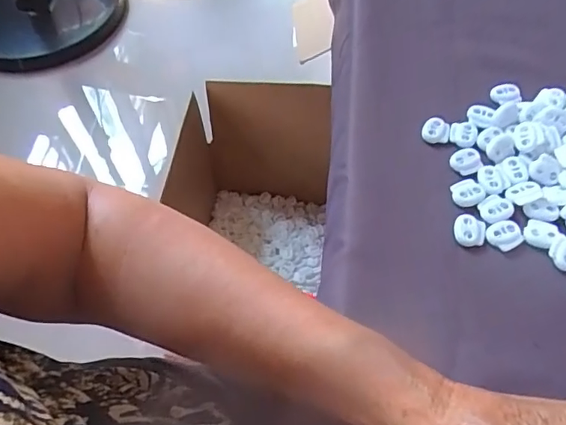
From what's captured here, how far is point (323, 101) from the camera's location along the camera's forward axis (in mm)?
758

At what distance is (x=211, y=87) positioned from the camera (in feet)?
2.425

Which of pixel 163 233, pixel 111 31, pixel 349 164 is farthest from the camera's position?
pixel 111 31

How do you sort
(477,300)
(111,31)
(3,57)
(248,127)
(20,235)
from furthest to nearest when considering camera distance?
(111,31) > (3,57) > (248,127) > (477,300) > (20,235)

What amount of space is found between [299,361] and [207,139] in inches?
25.42

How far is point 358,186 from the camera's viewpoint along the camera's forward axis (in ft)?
1.169

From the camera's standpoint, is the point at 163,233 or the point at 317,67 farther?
the point at 317,67

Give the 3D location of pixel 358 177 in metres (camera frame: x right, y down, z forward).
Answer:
(0.054, -0.025, 0.362)

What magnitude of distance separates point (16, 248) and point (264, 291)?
0.117m

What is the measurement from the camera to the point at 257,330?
0.792 ft

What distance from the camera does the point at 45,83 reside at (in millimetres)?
1224

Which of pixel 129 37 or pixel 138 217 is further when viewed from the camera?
pixel 129 37

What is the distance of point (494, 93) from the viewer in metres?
0.397

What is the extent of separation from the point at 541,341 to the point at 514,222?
0.255 feet

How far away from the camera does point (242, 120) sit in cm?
80.0

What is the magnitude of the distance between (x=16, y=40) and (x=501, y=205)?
1183 millimetres

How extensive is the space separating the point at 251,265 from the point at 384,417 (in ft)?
0.325

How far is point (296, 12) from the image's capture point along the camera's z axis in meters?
1.141

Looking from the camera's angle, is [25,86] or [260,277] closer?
[260,277]

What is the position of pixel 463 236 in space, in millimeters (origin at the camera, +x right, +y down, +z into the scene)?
(115, 16, 325)

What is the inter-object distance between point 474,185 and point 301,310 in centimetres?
17.2

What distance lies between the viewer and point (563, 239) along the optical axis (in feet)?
1.053

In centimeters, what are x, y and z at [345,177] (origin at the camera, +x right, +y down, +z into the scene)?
(4.5, -2.5, 36.6)
